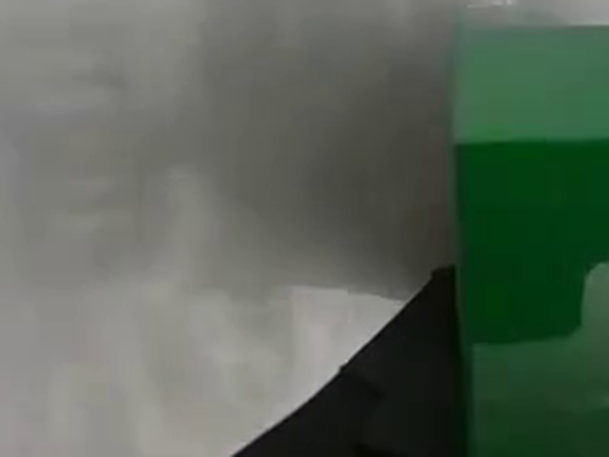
The surface at column 396, row 254 sits 0.108 m from the camera.
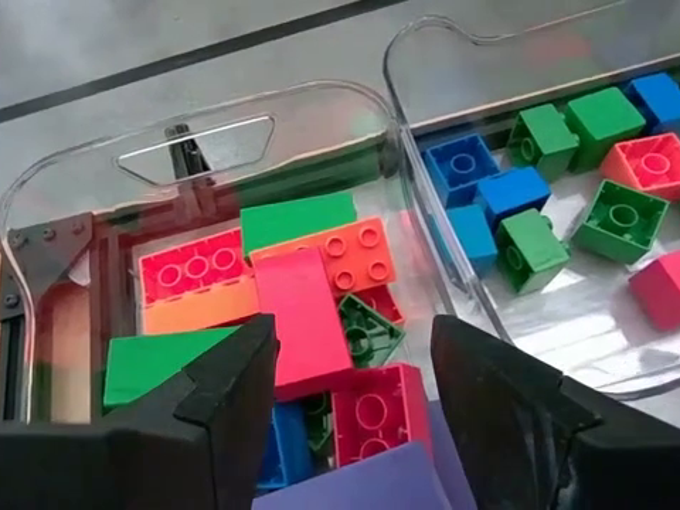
The surface at column 471, row 415 sits 0.086 m from the camera.
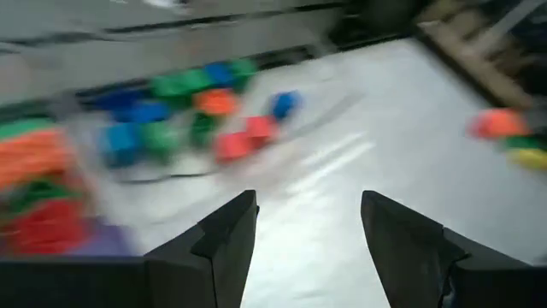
The surface at column 311, row 36 sits 0.496 m from the camera.
